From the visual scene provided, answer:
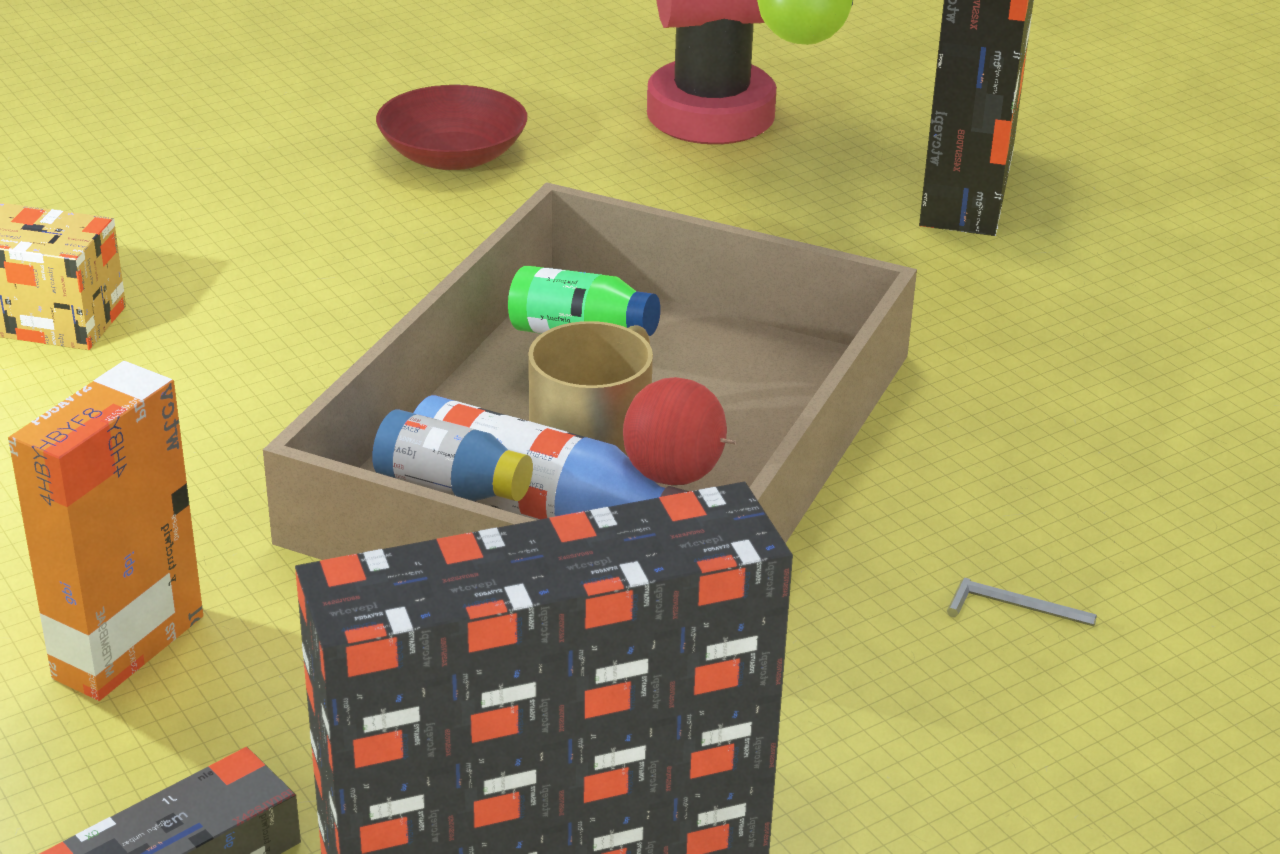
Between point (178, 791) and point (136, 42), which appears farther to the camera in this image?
point (136, 42)

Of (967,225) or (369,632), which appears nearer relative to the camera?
(369,632)

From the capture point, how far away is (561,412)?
1377mm

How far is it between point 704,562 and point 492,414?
500 mm

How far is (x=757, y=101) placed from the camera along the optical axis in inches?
72.23

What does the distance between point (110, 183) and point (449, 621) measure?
101.3cm

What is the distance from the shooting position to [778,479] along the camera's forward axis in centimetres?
131.2

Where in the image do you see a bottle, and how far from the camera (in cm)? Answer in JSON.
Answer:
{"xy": [577, 300], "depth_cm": 146.7}

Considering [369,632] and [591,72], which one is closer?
[369,632]

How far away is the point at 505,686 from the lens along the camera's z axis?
88.6cm

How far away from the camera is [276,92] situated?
190.8 cm

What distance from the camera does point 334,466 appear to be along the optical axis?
1300mm

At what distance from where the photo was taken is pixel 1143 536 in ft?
4.536

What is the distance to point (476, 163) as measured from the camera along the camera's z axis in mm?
1768

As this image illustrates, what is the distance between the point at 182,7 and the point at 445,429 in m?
0.911

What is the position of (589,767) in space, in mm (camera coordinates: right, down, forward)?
(-22, 151, 930)

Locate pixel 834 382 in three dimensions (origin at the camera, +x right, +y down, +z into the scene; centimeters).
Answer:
(12.9, -3.0, 139.1)

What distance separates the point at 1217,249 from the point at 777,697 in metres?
0.903
